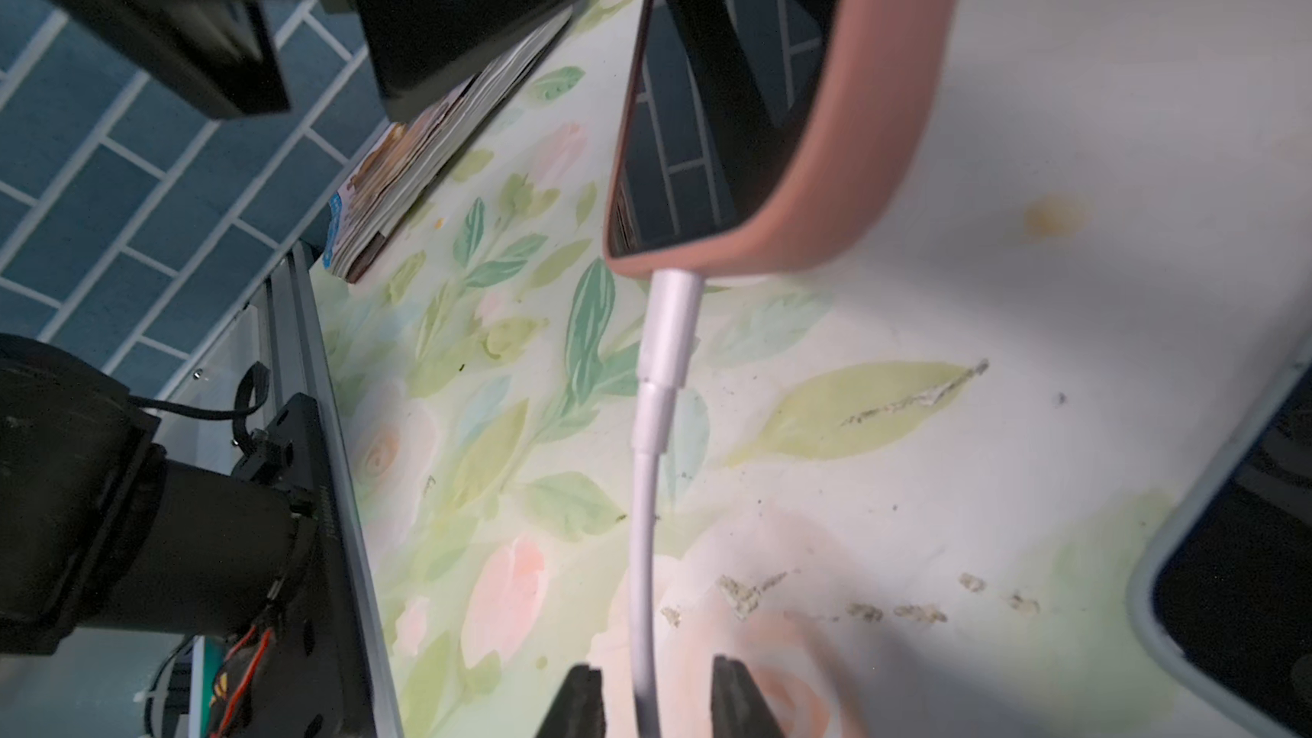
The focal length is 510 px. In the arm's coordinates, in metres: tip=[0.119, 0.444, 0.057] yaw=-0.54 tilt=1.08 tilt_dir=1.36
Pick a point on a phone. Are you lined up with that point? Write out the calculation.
Phone: at (1249, 584)
Going straight down, the gripper lands at: (741, 692)
Error right in the image ≈ 0.097 m
Error up in the image ≈ 0.015 m
Image right, in the arm's axes = (cos(yaw), sin(yaw)) = (cos(-0.54), sin(-0.54)) = (0.858, -0.514)
Image up, in the arm's axes = (-sin(yaw), cos(yaw)) = (0.514, 0.858)
Move = error right × image right + error up × image up = 0.097 × (0.858, -0.514) + 0.015 × (0.514, 0.858) = (0.091, -0.037) m
Goal = tip + move = (0.119, 0.444) + (0.091, -0.037) = (0.210, 0.407) m
Distance to move = √(0.091² + (-0.037)²) = 0.098 m
Lined up (within 0.02 m)? 0.098 ≥ 0.02, so no
